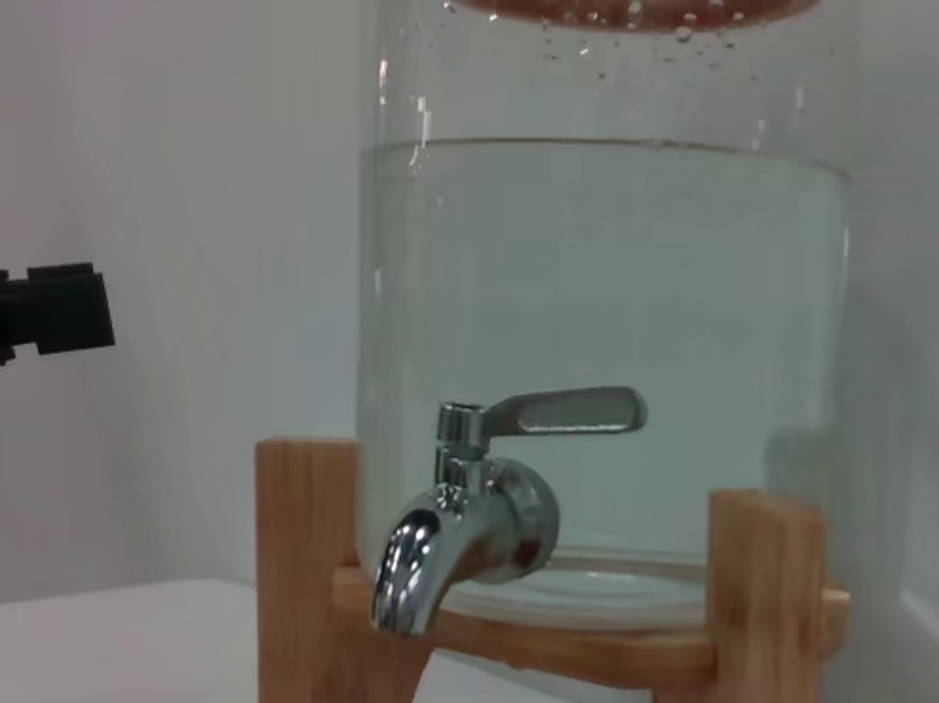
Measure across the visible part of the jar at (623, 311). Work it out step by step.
Real size ≈ 14.1 cm
Opposite edges: (362, 306), (839, 316)
Size in the image = √((839 − 362)² + (316 − 306)²) = 477 px
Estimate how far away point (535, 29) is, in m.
0.302
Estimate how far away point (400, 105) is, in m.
0.319
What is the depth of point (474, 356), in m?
0.310
